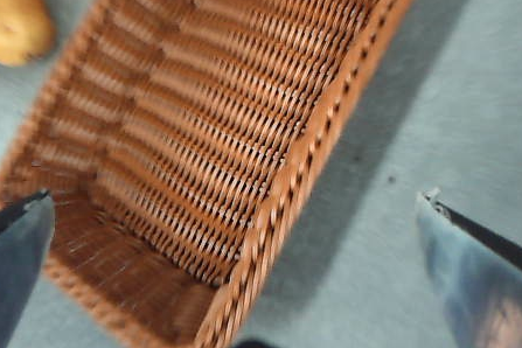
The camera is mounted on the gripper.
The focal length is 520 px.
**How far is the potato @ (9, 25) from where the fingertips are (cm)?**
33.7 centimetres

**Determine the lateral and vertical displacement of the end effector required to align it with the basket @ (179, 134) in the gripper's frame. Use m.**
0.045 metres left; 0.078 metres down

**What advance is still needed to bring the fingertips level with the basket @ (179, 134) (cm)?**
21.4 centimetres

